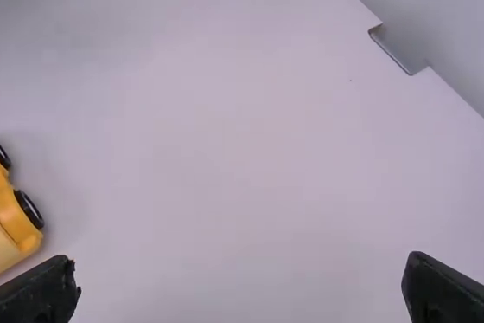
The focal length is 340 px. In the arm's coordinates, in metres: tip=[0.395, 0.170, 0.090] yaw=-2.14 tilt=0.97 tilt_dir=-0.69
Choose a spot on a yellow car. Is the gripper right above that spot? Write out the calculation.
Yellow car: pixel (0, 221)
Going straight down, the gripper lands at: (204, 308)
Offset right in the picture ≈ -0.116 m
Offset up in the picture ≈ 0.040 m
Picture right, in the arm's axes = (cos(yaw), sin(yaw)) = (cos(-2.14), sin(-2.14)) = (-0.539, -0.842)
Picture up, in the arm's axes = (-sin(yaw), cos(yaw)) = (0.842, -0.539)
Move = offset right × picture right + offset up × picture up = -0.116 × (-0.539, -0.842) + 0.040 × (0.842, -0.539) = (0.096, 0.076) m
Goal = tip + move = (0.395, 0.170) + (0.096, 0.076) = (0.491, 0.246) m
Length of the move = √(0.096² + 0.076²) = 0.122 m
Lined up (within 0.02 m)? 0.122 ≥ 0.02, so no
